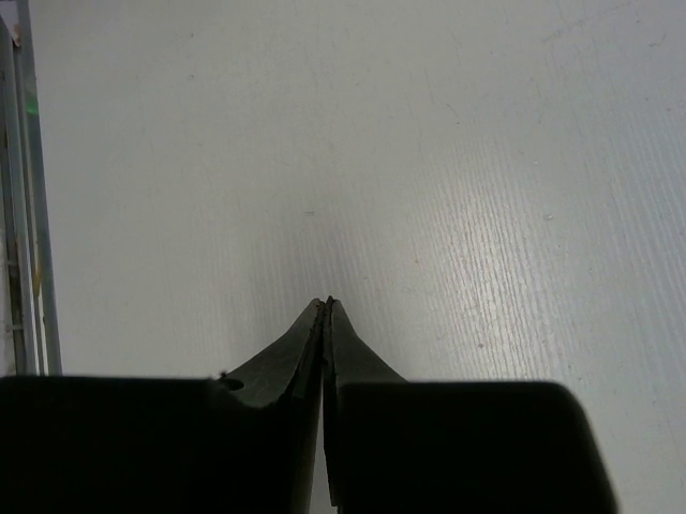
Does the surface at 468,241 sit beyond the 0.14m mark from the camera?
yes
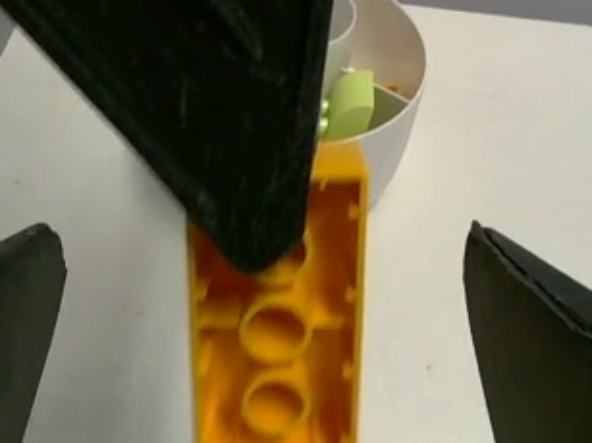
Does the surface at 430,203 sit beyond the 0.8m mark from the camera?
no
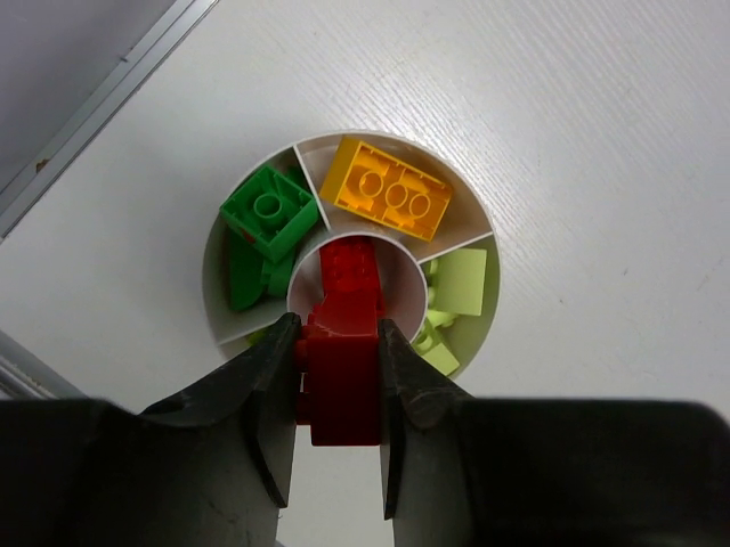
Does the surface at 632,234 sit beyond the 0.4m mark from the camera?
no
